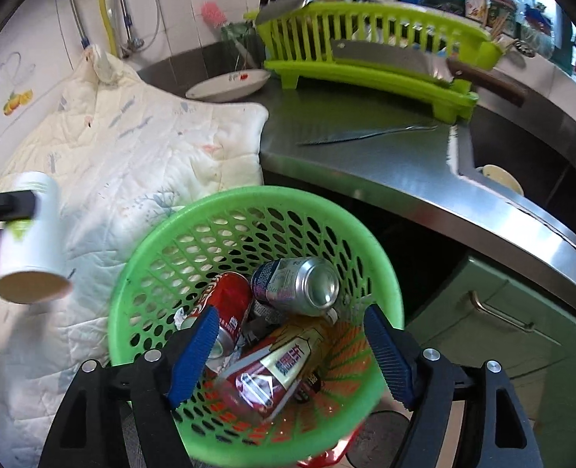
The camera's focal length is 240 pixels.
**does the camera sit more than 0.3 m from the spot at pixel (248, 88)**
yep

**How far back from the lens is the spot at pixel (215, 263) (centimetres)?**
31.4

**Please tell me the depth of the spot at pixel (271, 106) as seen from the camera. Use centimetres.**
35.4

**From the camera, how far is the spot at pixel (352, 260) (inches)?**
9.0

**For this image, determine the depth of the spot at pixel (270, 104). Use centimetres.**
36.1

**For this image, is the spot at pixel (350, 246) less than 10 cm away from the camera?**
nope

